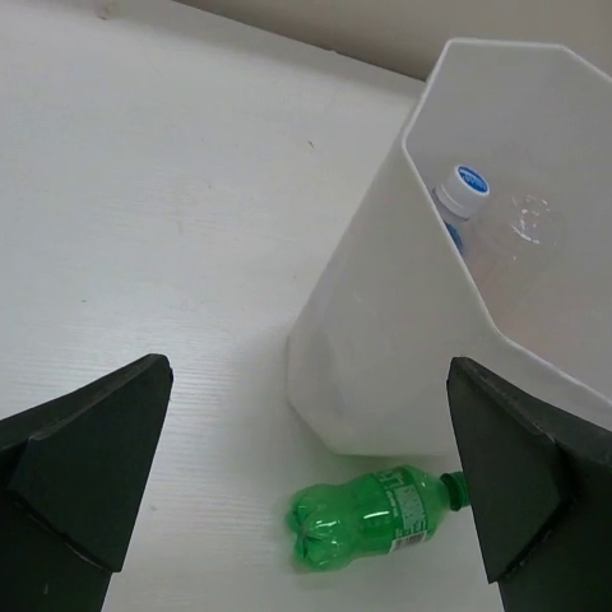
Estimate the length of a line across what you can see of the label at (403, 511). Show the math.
True size ~ 5.6 cm
Edge pixels: (395, 470), (410, 545)
Size in pixels = sqrt((410 - 395)**2 + (545 - 470)**2) = 76 px
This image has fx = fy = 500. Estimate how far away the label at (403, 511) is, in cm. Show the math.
Depth = focal length * true size / size in pixels = 500 * 5.6 / 76 = 36.8 cm
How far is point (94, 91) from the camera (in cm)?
49.9
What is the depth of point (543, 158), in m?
0.329
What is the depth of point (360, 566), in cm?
40.7
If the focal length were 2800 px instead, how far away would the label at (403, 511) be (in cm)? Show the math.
Depth = focal length * true size / size in pixels = 2800 * 5.6 / 76 = 206.3 cm
